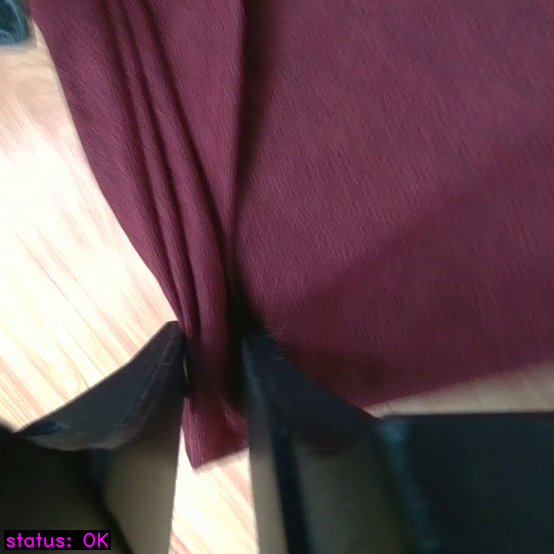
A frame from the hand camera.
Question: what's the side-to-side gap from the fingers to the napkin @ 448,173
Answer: 5.3 cm to the right.

